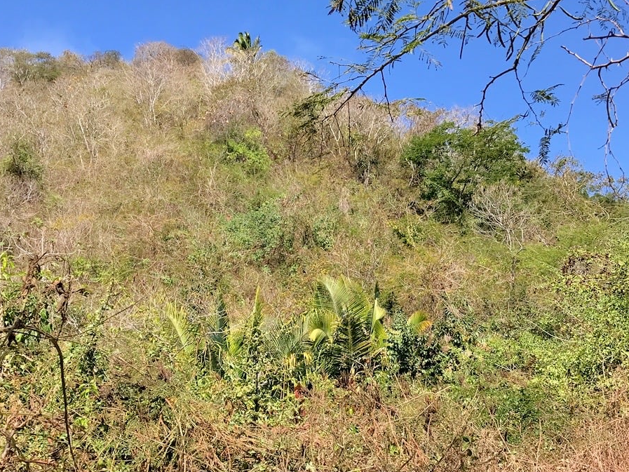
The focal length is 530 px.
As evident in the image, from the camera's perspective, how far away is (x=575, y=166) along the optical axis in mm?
19334

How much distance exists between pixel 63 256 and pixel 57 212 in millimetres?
13020

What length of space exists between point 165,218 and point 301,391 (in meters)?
10.9

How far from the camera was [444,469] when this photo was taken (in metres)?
3.36

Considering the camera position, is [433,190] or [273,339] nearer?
[273,339]

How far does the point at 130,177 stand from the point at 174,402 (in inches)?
552

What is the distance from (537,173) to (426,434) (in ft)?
58.1

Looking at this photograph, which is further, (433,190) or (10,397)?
(433,190)

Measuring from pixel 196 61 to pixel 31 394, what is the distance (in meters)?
32.0

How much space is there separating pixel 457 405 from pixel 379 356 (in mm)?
2852

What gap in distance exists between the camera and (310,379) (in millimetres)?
5250

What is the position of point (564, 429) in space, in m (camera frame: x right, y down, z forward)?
(2.96, 2.29, 6.09)

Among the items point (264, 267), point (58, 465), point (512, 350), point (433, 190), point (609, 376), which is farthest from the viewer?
point (433, 190)

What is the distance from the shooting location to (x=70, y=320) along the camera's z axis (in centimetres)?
517

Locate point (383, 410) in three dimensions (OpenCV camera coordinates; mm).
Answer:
(550, 1382, 4093)

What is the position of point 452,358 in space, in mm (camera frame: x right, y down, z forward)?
(1978, 1749, 7468)

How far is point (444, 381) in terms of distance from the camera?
22.8ft

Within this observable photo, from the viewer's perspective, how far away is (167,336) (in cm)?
675

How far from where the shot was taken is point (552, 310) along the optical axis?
10.6m

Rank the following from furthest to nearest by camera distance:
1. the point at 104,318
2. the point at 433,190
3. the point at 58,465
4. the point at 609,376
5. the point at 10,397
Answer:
the point at 433,190 → the point at 609,376 → the point at 104,318 → the point at 10,397 → the point at 58,465

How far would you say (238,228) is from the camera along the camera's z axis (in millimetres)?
15226

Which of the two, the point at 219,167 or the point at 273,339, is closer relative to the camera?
the point at 273,339

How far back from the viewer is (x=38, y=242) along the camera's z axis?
11082 millimetres
